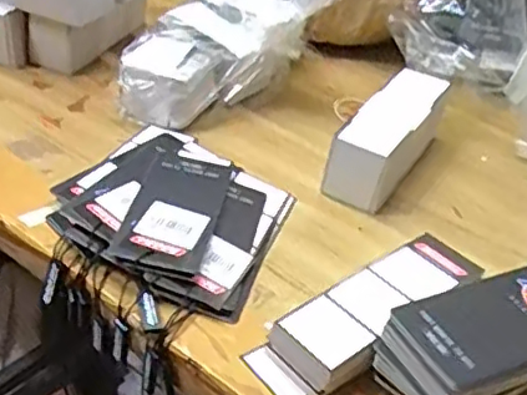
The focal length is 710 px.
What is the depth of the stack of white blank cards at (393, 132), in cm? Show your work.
Endpoints: (432, 75), (335, 200)
True span: about 10.6 cm
Span in the image = sqrt((432 - 335)^2 + (200 - 75)^2) = 158 px
Distance from the camera = focal length * true span / span in the image = 710 * 10.6 / 158 = 47.6 cm
